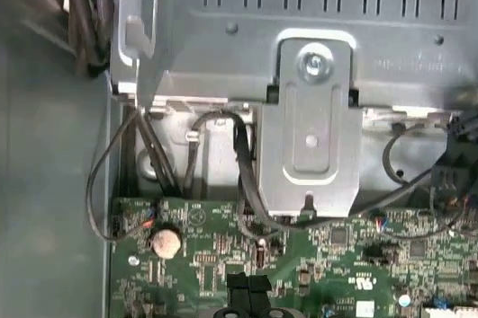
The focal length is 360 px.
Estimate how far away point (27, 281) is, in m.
0.147
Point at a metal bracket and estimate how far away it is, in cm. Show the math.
Pixel: (311, 133)
Edges: (309, 195), (313, 40)
Size in pixels = √((313 - 309)² + (195 - 40)²) = 155 px
Actual size ≈ 7.5 cm
Distance = focal length · actual size / size in pixels = 360 · 7.5 / 155 = 17.4 cm
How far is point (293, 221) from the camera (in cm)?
25.8
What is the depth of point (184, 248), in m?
0.257
